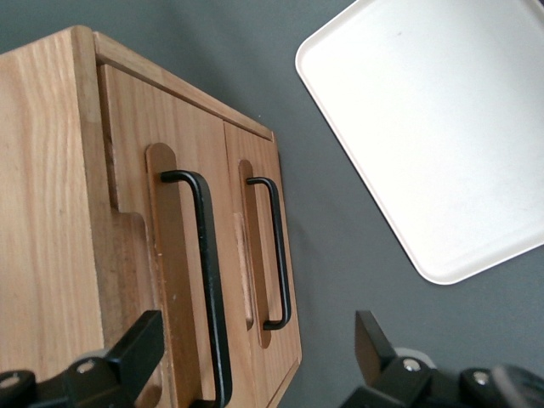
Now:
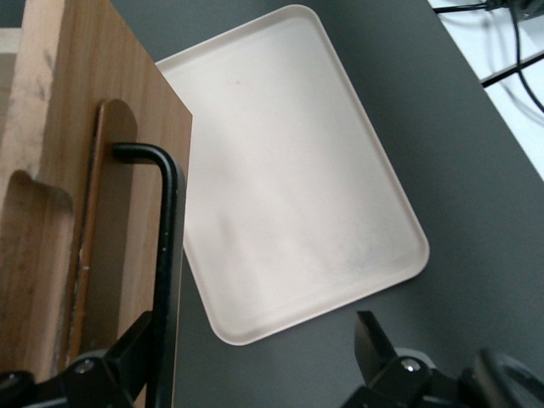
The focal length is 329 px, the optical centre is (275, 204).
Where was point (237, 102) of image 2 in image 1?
[403, 55]
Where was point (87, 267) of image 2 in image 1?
moved
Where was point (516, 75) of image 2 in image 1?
out of view
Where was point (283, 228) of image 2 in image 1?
[475, 171]
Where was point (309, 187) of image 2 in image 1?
[498, 125]
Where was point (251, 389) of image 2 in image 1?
[464, 321]
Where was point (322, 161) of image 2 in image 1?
[510, 96]
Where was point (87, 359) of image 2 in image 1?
on the gripper
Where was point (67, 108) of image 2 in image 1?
moved
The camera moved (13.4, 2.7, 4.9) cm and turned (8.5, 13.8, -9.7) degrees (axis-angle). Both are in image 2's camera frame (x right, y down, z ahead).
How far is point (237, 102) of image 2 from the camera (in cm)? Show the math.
Same point in image 1: (403, 55)
Lens distortion: small
Without the rotation = (403, 55) rotated by (-8.5, -13.8, 9.7) degrees = (331, 132)
Shift in x = 331 - 237 = 94 px
Pixels from centre = 331 - 275 = 56 px
Depth = (focal length * move right - pixels from centre * move ahead) / shift = (329 * 13.4 - 56 * 4.9) / 94 = (4408.6 - 274.4) / 94 = 4134.2 / 94 = 44.0 cm
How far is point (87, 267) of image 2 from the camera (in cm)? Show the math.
Same point in image 1: it moved, so can't triangulate
Depth: about 13.7 cm
